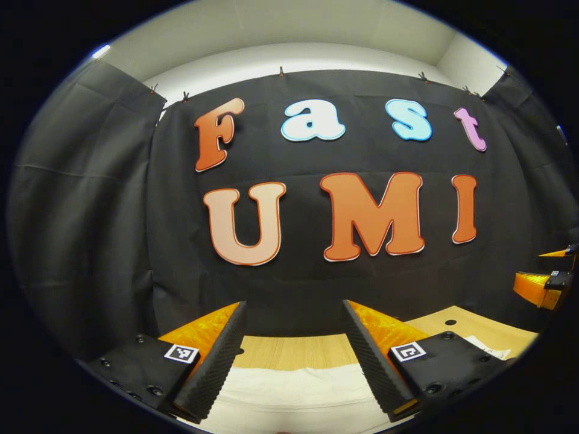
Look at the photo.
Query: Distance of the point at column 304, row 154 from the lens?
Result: Roughly 64.8 cm from the viewpoint.
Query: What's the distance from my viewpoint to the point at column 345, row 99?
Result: Maybe 64.4 cm.
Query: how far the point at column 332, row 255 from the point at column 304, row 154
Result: Approximately 41.0 cm.
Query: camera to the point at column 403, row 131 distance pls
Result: 59.2 cm, roughly.
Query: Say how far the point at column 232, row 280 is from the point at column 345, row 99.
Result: Around 95.0 cm.
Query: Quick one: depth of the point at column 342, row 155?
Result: I'd estimate 63.0 cm.
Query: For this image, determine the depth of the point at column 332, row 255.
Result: Roughly 62.1 cm from the viewpoint.
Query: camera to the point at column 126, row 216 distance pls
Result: Roughly 56.2 cm from the viewpoint.
